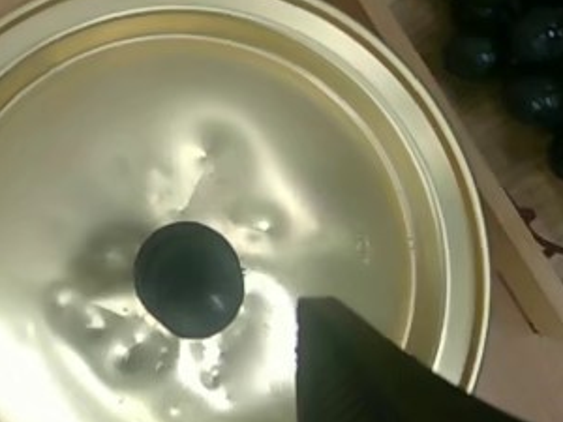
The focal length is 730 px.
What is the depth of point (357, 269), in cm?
20.5
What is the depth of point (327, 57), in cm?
20.9
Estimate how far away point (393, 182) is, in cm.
21.0
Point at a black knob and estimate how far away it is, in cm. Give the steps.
Position in the image: (186, 269)
Endpoints: (149, 237), (231, 319)
Size in the image = sqrt((231 - 149)^2 + (319 - 237)^2) = 116 px
Actual size: about 2.8 cm
Distance = focal length * actual size / size in the image = 730 * 2.8 / 116 = 17.6 cm
